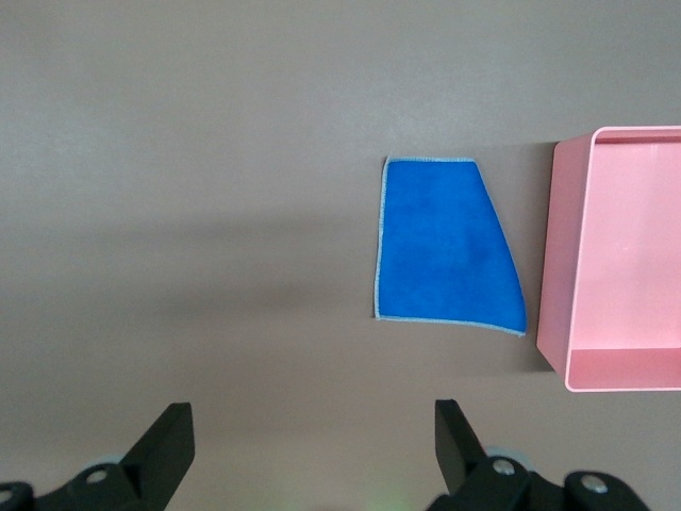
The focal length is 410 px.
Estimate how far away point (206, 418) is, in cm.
64.1
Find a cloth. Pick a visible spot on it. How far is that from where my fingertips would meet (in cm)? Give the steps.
Where the fingertips would meet: at (315, 407), depth ~ 16.4 cm
Cloth: at (444, 254), depth ~ 58.0 cm
Forward = object depth - fingertip depth = 58.0 - 16.4 = 41.6 cm
Right of the fingertips ~ 15.3 cm
Down from the fingertips ~ -6.3 cm
Total distance = sqrt(forward**2 + right**2 + down**2) = sqrt(41.6**2 + 15.3**2 + (-6.3)**2) = 44.8 cm
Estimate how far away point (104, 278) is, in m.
0.591
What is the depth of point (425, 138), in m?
0.546
